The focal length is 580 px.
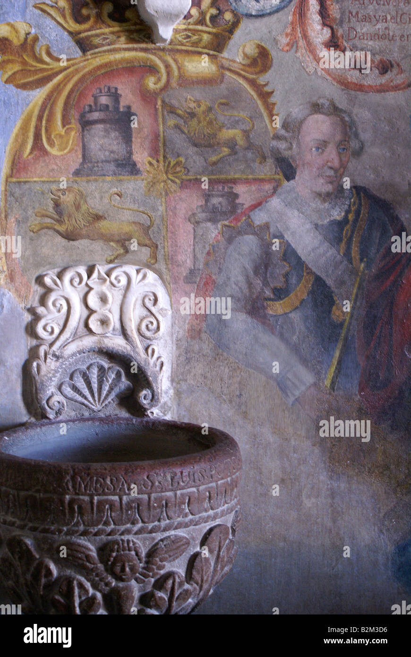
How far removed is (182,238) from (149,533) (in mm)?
1357

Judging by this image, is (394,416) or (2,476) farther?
(394,416)

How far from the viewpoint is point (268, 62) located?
2.72m

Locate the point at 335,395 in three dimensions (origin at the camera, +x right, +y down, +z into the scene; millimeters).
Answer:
(609, 316, 2742)

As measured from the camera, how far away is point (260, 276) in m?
2.73

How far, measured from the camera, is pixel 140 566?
5.98 feet

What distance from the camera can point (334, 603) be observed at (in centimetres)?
272

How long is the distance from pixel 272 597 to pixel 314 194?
6.20ft

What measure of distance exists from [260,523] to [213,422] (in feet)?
1.70

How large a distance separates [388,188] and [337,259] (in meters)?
0.42

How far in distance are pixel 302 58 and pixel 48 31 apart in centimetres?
117

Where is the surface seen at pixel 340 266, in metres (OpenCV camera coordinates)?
(0.64, -0.29, 2.75)

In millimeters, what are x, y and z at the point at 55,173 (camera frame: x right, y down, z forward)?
(-675, -699, 2627)

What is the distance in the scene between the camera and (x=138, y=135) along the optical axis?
267 cm

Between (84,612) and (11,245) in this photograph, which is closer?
(84,612)

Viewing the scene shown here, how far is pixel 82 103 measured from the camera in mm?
2643

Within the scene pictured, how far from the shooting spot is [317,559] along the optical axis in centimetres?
272

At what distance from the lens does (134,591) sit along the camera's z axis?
6.03 ft

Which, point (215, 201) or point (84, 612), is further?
point (215, 201)

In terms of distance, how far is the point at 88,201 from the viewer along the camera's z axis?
264 centimetres
